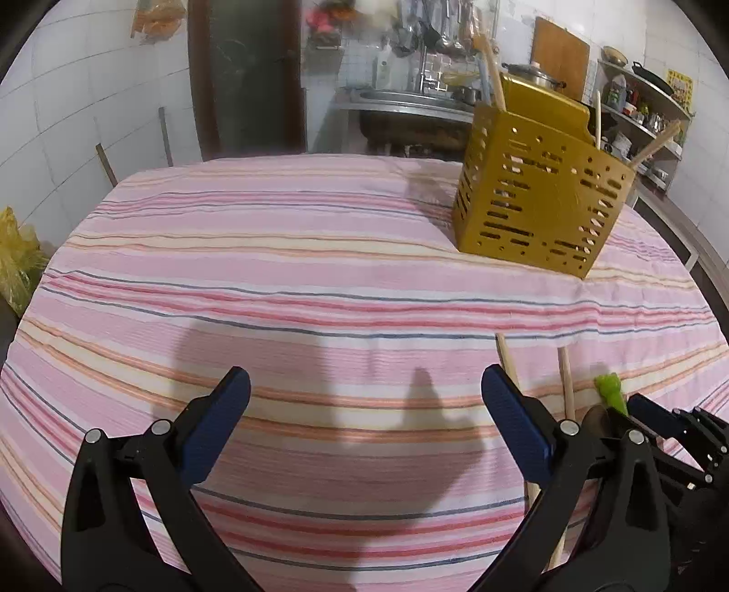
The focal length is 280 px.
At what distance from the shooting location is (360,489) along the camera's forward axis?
0.112 metres

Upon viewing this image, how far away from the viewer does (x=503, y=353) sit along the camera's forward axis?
0.166 meters

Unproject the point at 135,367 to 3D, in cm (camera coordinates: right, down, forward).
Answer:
(-15.4, 5.1, 13.7)

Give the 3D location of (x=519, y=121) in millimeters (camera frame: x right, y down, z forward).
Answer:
(111, -121, 153)

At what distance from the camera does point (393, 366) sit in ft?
0.528

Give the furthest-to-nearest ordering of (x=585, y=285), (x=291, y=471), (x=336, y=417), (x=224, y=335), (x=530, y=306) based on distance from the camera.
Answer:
1. (x=585, y=285)
2. (x=530, y=306)
3. (x=224, y=335)
4. (x=336, y=417)
5. (x=291, y=471)

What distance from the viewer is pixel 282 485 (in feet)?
0.358

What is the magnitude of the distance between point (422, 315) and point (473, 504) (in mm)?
125

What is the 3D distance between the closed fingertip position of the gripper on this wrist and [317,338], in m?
0.049

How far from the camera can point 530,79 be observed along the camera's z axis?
0.775 meters

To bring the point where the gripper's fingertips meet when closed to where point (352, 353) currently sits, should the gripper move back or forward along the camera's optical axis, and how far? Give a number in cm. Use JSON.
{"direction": "forward", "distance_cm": 3.5}

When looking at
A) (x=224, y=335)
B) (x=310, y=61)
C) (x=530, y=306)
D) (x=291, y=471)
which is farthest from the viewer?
(x=310, y=61)

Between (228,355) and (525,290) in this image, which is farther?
(525,290)

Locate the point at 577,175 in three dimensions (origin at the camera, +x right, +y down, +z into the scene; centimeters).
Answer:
(17.4, -9.4, 16.6)

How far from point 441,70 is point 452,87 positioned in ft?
0.362

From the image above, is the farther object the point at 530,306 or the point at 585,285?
the point at 585,285

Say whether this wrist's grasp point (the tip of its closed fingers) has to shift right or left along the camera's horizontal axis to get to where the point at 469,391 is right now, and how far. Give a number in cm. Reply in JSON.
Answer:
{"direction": "right", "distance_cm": 6.2}

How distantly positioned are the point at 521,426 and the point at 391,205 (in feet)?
0.815

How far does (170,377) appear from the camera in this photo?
0.455 feet

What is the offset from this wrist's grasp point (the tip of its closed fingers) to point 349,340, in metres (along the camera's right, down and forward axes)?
(-0.009, -0.004, 0.040)

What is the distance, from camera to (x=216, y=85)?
3.506ft

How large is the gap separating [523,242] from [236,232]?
26.2 centimetres

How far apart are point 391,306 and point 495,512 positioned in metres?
0.147

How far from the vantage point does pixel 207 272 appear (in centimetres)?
20.1

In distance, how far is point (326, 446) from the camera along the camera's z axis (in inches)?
4.98

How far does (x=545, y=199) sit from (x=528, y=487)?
0.693ft

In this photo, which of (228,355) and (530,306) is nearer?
(228,355)
